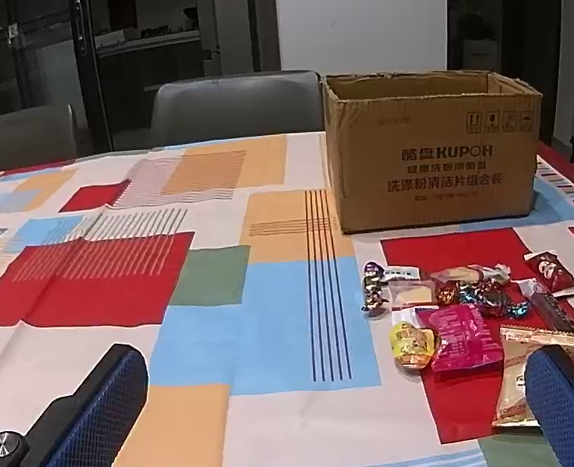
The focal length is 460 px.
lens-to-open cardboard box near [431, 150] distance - 45.4cm.
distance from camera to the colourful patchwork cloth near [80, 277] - 48.0cm.
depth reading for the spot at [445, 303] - 37.6cm.
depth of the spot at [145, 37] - 321.4cm.
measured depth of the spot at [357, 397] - 30.7cm.
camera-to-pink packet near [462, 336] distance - 31.0cm.
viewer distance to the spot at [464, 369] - 31.3cm.
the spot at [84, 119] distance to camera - 168.9cm.
